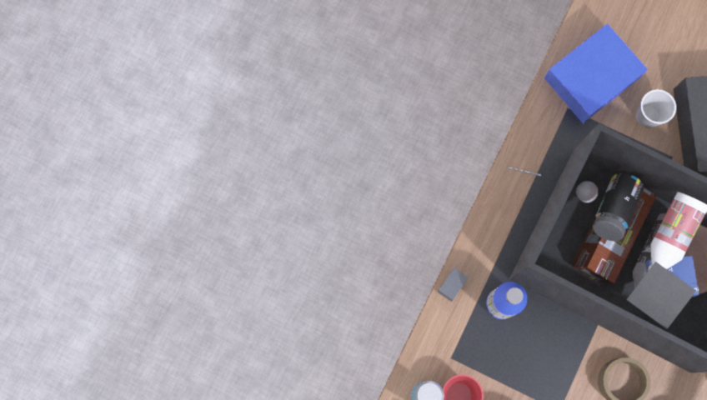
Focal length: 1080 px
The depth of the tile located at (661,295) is 1.99 meters.
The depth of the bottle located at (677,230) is 1.98 meters.
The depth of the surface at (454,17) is 3.12 meters.
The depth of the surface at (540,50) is 3.10 meters.
